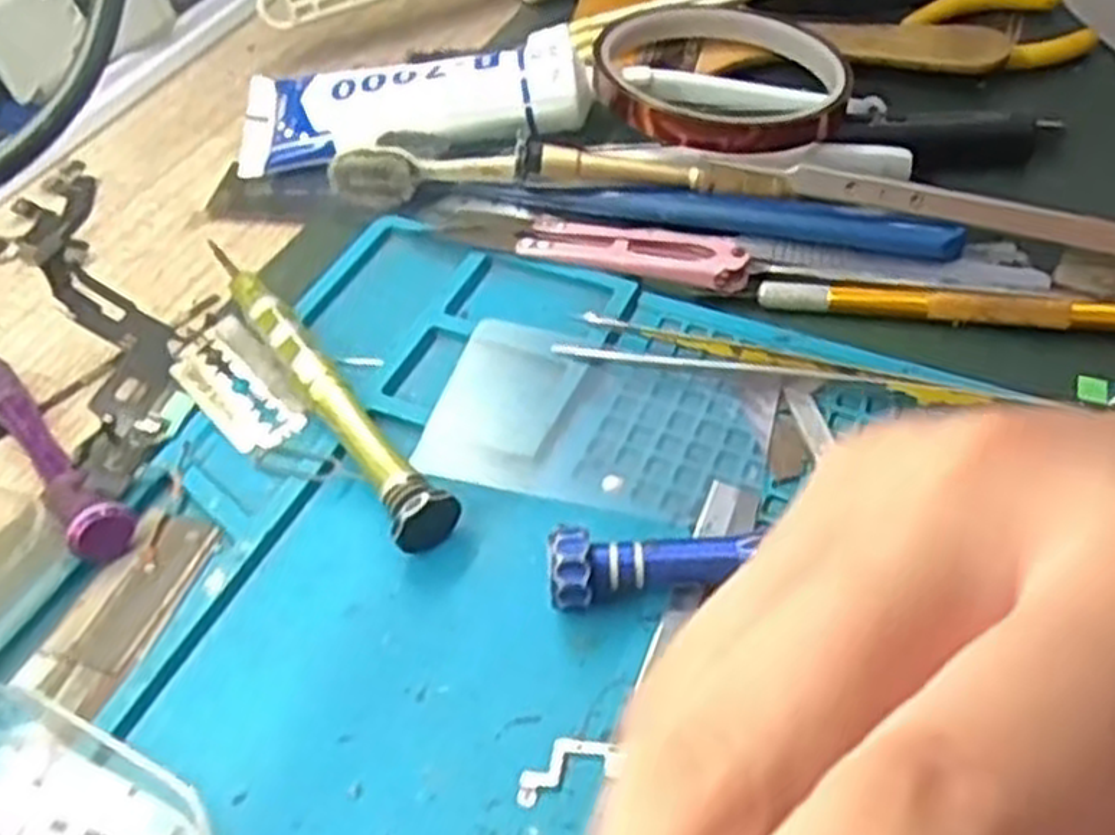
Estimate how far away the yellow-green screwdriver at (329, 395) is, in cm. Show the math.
Edge pixels: (209, 246), (454, 528)
True span across the line of sight ≈ 10.0 cm
Apparent span = √((454 - 209)² + (528 - 246)²) = 374 px
Focal length ≈ 1050 px
Distance = focal length · true span / apparent span = 1050 · 10.0 / 374 = 28.1 cm
